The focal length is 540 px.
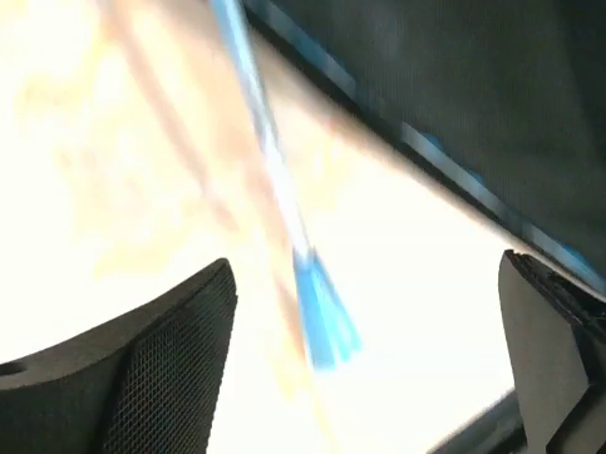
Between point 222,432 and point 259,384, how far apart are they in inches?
1.10

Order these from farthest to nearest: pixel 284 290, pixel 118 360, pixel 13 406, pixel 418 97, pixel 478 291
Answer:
1. pixel 478 291
2. pixel 284 290
3. pixel 418 97
4. pixel 118 360
5. pixel 13 406

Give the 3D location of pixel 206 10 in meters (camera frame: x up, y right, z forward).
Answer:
(0.084, -0.037, 0.211)

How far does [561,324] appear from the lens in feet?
0.32

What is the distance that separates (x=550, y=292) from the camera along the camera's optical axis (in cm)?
10.9

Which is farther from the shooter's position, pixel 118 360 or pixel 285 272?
pixel 285 272

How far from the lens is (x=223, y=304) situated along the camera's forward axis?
0.433 feet

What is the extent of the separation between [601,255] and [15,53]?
0.919 feet

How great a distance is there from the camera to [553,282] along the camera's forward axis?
11.6 cm

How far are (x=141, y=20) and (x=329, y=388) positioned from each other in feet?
0.60

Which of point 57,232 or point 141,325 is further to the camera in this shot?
point 57,232

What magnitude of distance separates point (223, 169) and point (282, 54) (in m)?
0.05

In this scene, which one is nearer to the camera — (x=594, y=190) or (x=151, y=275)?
(x=151, y=275)

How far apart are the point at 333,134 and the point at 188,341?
144 millimetres

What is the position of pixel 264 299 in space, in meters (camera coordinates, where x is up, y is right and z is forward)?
(-0.032, -0.016, 0.249)

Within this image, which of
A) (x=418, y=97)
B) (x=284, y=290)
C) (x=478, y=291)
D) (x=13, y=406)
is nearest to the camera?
(x=13, y=406)

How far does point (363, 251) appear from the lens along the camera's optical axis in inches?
9.97

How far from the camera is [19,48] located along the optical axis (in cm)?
20.3

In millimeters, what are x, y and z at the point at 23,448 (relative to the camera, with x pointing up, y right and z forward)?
(-24, -30, 64)

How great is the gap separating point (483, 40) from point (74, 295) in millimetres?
200

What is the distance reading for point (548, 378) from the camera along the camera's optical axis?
0.344 ft

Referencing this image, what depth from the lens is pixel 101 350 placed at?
0.279 feet

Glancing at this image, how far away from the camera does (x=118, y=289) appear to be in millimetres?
234
